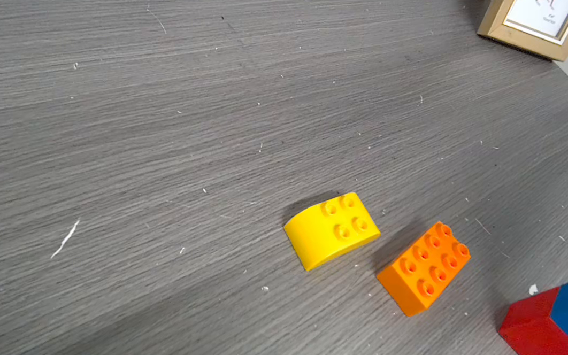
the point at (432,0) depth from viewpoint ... 555 mm
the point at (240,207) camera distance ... 235 mm
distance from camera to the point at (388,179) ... 305 mm
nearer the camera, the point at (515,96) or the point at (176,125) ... the point at (176,125)
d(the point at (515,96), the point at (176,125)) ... 433 mm
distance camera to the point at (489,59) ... 514 mm
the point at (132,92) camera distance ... 253 mm
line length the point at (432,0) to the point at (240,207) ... 472 mm
